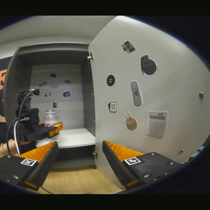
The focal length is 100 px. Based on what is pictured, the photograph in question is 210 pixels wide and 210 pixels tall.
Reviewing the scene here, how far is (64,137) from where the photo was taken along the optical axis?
0.633 ft

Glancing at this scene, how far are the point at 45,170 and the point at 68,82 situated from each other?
0.842ft

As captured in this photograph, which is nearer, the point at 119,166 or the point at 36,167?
the point at 36,167

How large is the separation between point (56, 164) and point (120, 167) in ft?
0.712

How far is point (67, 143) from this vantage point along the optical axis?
162 mm

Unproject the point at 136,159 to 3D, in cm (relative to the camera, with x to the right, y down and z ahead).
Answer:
(3.1, 5.1, 6.3)

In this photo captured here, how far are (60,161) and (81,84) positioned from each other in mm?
272

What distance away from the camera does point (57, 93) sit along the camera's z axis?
237mm

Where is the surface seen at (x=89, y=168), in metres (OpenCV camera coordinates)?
(-0.029, 0.208, 0.206)

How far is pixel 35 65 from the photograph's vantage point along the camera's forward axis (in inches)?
7.75

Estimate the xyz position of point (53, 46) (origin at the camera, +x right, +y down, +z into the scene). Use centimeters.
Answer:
(-10.7, -16.0, 15.2)

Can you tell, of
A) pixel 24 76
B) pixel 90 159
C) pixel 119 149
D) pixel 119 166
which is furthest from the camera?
pixel 90 159

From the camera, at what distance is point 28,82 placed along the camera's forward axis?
0.594 ft

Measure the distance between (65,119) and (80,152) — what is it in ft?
0.435

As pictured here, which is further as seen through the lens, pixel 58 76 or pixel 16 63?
pixel 58 76

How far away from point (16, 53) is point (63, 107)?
208mm

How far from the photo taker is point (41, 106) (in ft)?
0.701

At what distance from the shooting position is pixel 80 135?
20.8 cm

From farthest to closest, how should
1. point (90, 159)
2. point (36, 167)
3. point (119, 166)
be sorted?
point (90, 159) > point (119, 166) > point (36, 167)

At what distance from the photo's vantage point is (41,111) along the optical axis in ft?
0.702

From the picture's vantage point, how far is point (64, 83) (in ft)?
0.816

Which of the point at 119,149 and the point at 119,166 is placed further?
the point at 119,149

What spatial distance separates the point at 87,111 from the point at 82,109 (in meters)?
0.037
